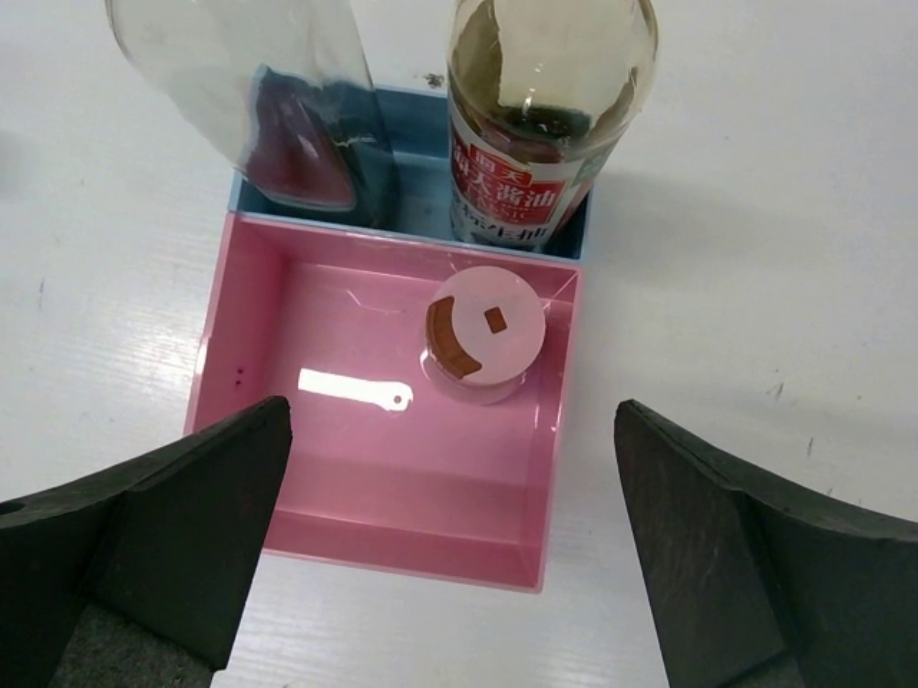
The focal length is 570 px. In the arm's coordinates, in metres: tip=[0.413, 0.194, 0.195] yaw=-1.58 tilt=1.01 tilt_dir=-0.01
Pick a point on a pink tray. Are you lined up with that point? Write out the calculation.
Pink tray: at (359, 496)
Going straight down, the gripper lands at: (460, 415)
Gap right in the image ≈ -0.057 m
Gap up in the image ≈ -0.046 m
Image right, in the arm's axes = (cos(yaw), sin(yaw)) = (cos(-1.58), sin(-1.58)) = (-0.009, -1.000)
Image up, in the arm's axes = (-sin(yaw), cos(yaw)) = (1.000, -0.009)
Move = gap right · image right + gap up · image up = -0.057 · (-0.009, -1.000) + (-0.046) · (1.000, -0.009) = (-0.045, 0.057) m
New position = tip + move = (0.413, 0.194) + (-0.045, 0.057) = (0.368, 0.251) m
Distance to move = √((-0.045)² + 0.057²) = 0.073 m
Lined up (within 0.02 m)? 0.073 ≥ 0.02, so no
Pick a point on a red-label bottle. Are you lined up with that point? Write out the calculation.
Red-label bottle: at (534, 129)
Going straight down, the gripper lands at: (460, 415)
Gap right in the image ≈ 0.024 m
Gap up in the image ≈ 0.084 m
Image right, in the arm's axes = (cos(yaw), sin(yaw)) = (cos(-1.58), sin(-1.58)) = (-0.009, -1.000)
Image up, in the arm's axes = (-sin(yaw), cos(yaw)) = (1.000, -0.009)
Move = gap right · image right + gap up · image up = 0.024 · (-0.009, -1.000) + 0.084 · (1.000, -0.009) = (0.084, -0.025) m
New position = tip + move = (0.413, 0.194) + (0.084, -0.025) = (0.497, 0.169) m
Distance to move = √(0.084² + (-0.025)²) = 0.088 m
Lined up (within 0.02 m)? 0.088 ≥ 0.02, so no
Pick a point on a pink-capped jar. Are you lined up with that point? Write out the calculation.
Pink-capped jar: at (489, 331)
Going straight down, the gripper lands at: (460, 415)
Gap right in the image ≈ 0.013 m
Gap up in the image ≈ 0.032 m
Image right, in the arm's axes = (cos(yaw), sin(yaw)) = (cos(-1.58), sin(-1.58)) = (-0.009, -1.000)
Image up, in the arm's axes = (-sin(yaw), cos(yaw)) = (1.000, -0.009)
Move = gap right · image right + gap up · image up = 0.013 · (-0.009, -1.000) + 0.032 · (1.000, -0.009) = (0.032, -0.013) m
New position = tip + move = (0.413, 0.194) + (0.032, -0.013) = (0.445, 0.181) m
Distance to move = √(0.032² + (-0.013)²) = 0.035 m
Lined up (within 0.02 m)? 0.035 ≥ 0.02, so no
